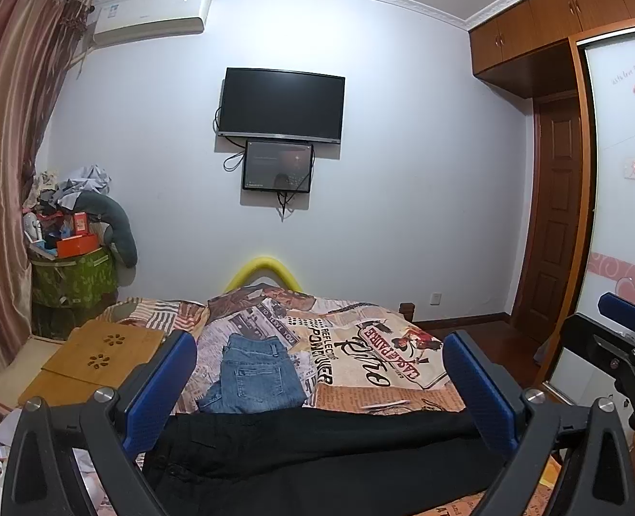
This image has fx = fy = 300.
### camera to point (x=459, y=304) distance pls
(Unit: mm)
Approximately 2203 mm.

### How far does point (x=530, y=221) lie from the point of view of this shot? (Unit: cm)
Approximately 202.5 cm.

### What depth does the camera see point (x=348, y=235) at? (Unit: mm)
Approximately 1891 mm.

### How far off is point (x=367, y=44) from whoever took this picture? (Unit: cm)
Approximately 160.7 cm.

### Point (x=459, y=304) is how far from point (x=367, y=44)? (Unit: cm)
Approximately 209.5 cm.

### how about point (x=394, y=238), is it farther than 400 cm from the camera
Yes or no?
No.

